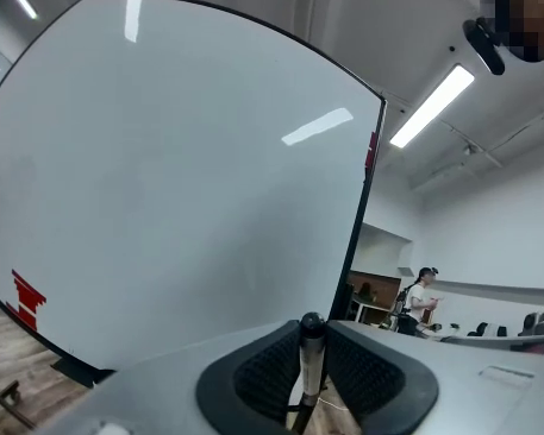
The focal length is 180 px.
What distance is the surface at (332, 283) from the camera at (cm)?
35.0 cm

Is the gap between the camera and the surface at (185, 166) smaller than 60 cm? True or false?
True

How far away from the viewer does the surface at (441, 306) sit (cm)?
171.9 cm

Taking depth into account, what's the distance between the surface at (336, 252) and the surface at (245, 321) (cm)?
22.9 cm

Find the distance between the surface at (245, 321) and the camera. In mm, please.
303 mm

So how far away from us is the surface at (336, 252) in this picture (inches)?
14.2 in

